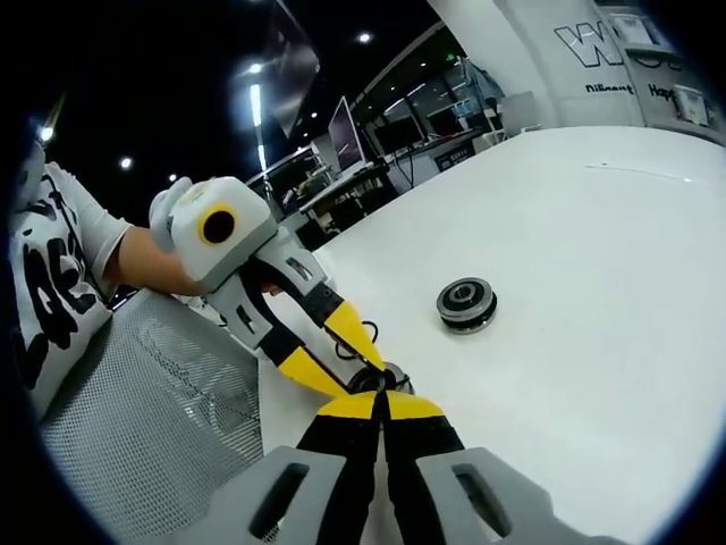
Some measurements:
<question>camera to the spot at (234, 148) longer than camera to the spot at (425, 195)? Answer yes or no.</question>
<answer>yes</answer>
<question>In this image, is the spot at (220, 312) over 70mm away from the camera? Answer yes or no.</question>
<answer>yes</answer>
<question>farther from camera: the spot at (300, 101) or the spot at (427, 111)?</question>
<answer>the spot at (427, 111)</answer>
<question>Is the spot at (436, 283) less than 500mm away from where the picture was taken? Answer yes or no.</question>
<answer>yes</answer>
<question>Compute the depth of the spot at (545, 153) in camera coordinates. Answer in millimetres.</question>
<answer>394mm</answer>
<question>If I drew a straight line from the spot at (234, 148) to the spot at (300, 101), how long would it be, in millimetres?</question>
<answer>3907mm</answer>
